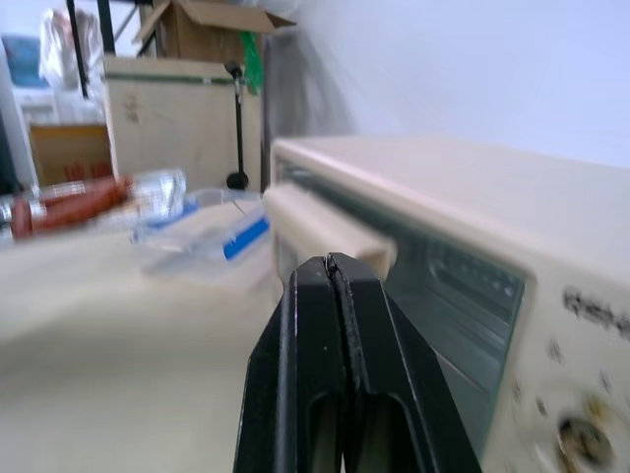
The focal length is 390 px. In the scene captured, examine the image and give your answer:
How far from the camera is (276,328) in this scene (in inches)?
2.79

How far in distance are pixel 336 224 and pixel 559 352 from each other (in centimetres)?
12.5

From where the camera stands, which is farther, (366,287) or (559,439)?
(559,439)

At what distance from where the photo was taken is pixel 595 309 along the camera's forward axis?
0.139 m

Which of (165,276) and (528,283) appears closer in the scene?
(528,283)

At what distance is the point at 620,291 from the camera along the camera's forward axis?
0.427 feet

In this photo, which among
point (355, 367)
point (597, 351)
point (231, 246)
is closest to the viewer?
point (355, 367)

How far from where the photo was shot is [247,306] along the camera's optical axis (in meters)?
0.439

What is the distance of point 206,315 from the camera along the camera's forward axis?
42.2 centimetres

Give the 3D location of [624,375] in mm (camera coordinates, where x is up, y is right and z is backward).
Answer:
(-49, 110, -133)

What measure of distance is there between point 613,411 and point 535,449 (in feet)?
0.145

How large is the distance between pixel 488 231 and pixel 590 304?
48 millimetres

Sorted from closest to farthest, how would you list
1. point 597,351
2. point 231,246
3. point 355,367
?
1. point 355,367
2. point 597,351
3. point 231,246

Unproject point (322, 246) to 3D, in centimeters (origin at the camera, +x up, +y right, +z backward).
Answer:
(-0.6, 0.7, -20.9)

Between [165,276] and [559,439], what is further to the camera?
[165,276]

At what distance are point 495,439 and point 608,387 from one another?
0.228 feet

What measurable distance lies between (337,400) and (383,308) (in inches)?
0.76

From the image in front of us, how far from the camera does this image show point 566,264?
0.478ft

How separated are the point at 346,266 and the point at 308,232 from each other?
0.469ft

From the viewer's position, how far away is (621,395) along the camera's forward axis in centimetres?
13.5

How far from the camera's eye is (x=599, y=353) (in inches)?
5.47

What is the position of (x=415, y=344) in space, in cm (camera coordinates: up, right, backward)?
(-1.9, 1.8, -6.6)

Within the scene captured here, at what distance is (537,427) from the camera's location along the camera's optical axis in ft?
0.545
